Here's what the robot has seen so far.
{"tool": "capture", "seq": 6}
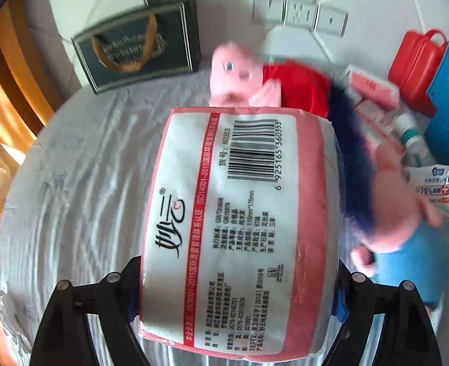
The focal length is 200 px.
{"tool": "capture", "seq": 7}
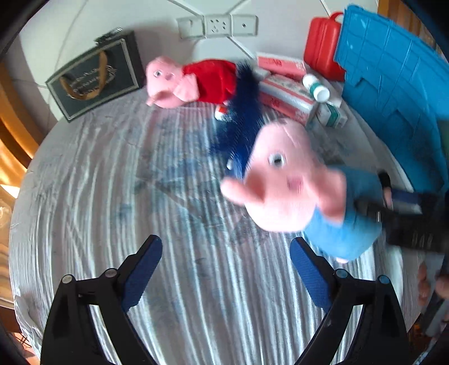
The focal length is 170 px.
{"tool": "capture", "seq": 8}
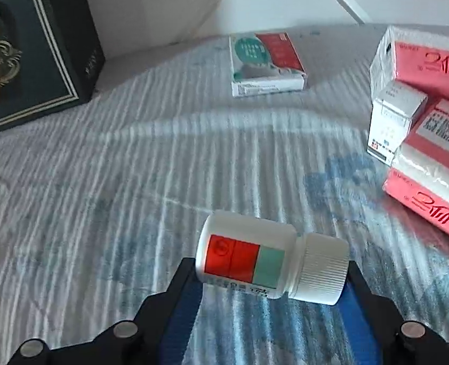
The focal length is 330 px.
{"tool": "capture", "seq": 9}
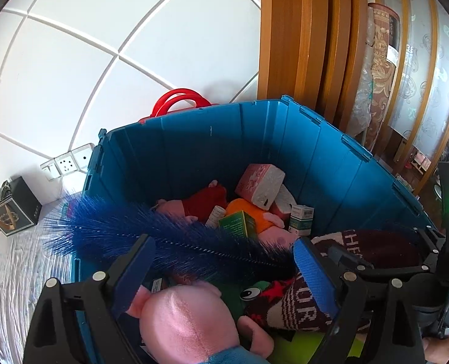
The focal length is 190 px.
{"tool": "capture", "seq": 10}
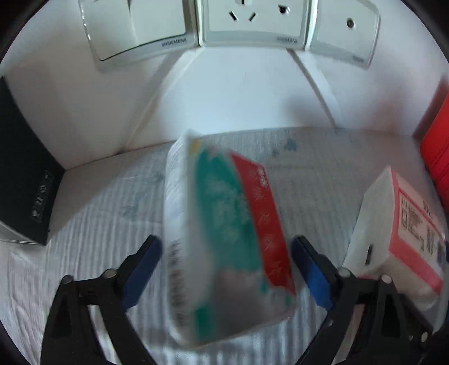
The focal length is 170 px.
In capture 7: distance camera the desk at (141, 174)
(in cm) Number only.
23.8
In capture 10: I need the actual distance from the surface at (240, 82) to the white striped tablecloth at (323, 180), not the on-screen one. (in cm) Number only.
11.2
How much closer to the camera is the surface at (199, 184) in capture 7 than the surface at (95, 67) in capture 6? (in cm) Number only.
9.0
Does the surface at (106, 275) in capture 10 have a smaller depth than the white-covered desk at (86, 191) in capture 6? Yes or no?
yes
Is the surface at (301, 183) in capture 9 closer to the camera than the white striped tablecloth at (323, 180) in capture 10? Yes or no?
no
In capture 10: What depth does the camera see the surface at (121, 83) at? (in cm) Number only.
10.2
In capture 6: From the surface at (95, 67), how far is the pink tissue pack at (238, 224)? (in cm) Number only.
48.1
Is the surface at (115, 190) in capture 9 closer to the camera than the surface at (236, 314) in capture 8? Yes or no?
no
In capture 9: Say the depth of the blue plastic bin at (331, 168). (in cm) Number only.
29.6
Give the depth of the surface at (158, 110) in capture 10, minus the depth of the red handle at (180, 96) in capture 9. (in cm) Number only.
-30.6
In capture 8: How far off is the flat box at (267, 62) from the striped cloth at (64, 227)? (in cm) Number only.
24.2
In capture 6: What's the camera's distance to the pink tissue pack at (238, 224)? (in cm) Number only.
7.7
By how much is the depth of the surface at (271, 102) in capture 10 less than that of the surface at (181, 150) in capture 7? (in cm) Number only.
11.1
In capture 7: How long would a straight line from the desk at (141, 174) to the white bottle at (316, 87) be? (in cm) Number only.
33.0
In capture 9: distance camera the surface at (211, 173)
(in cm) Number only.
43.2
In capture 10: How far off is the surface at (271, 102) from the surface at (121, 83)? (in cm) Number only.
13.7
